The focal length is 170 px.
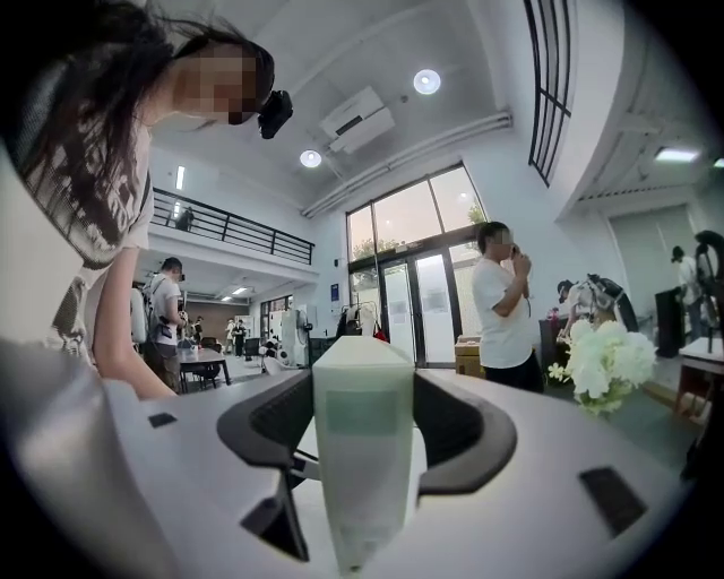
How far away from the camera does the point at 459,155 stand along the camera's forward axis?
117.17 inches

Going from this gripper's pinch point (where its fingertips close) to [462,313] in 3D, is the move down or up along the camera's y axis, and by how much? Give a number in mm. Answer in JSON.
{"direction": "down", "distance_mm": 497}

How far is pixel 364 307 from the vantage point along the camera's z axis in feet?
12.307

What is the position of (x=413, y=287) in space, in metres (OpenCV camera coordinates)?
(1.103, 0.078, 3.500)

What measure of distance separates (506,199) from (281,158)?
18.538 feet

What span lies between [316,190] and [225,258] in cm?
391.8

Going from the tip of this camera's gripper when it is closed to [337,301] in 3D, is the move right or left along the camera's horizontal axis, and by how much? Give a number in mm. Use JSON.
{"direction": "left", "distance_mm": 594}

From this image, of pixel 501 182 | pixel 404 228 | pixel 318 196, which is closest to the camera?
pixel 501 182

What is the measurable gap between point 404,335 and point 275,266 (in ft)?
11.140

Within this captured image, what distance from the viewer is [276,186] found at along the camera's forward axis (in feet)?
14.104

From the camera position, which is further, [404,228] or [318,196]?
[318,196]

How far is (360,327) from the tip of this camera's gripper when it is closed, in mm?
2975

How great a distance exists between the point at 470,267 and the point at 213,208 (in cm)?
551.2

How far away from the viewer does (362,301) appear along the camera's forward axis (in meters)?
4.216

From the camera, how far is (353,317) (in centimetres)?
366.6

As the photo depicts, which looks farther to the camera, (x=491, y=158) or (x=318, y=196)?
(x=318, y=196)

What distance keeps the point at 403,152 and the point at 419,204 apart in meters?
1.275

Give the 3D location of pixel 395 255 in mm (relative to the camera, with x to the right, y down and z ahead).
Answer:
(775, -663, 3789)

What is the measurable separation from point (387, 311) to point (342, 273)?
1543mm

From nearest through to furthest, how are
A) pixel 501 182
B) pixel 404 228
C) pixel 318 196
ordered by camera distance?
pixel 501 182 < pixel 404 228 < pixel 318 196

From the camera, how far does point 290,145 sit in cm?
368.2

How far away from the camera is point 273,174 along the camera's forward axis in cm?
419.0

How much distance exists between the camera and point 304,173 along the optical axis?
468.6 centimetres

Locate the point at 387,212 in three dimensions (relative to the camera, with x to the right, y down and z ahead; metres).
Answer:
(0.685, -1.889, 4.226)

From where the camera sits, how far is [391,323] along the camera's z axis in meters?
3.672

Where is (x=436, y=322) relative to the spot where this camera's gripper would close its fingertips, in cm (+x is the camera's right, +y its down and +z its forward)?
(146.4, 70.4, 300.5)

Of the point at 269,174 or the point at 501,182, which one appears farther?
the point at 269,174
